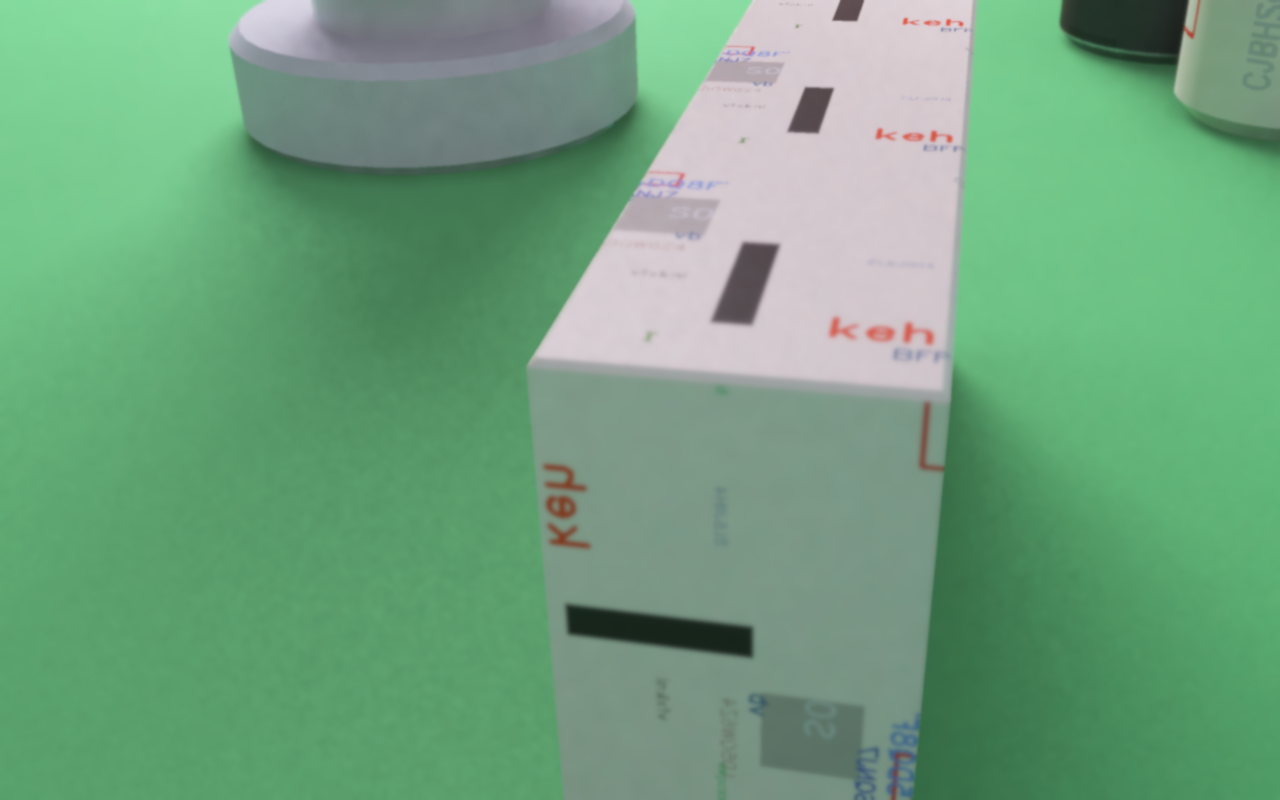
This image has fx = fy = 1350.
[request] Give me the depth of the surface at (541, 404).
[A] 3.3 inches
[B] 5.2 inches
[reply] B
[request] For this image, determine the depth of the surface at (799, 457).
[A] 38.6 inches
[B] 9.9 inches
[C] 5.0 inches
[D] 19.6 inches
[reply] C
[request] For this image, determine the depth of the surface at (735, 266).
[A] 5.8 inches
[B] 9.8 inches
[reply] A
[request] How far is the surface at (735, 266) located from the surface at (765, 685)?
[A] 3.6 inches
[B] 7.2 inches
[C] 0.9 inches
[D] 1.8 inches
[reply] D
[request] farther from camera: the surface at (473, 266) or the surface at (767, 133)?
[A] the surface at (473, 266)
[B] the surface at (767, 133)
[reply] A
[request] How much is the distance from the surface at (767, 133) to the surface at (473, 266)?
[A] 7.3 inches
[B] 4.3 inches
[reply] A
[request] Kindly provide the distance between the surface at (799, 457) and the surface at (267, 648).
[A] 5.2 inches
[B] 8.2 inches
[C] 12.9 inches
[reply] A
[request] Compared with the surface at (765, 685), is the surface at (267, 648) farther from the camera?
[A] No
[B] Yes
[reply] B
